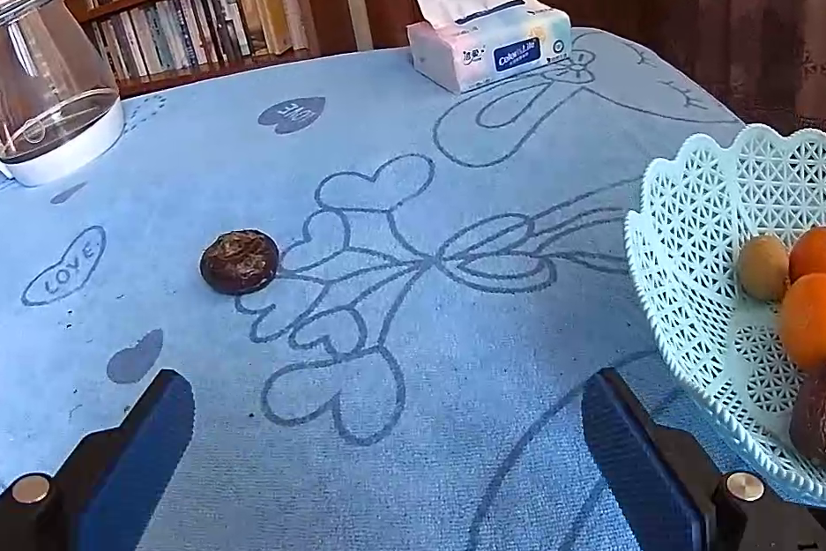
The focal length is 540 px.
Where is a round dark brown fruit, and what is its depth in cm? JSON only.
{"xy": [239, 263], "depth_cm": 27.5}
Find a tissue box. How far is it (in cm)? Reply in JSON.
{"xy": [513, 40], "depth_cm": 44.1}
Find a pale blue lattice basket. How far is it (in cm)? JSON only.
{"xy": [763, 183], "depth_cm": 22.5}
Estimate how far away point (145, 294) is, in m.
0.297
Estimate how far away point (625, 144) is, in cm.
33.2
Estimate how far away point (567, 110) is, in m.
0.384
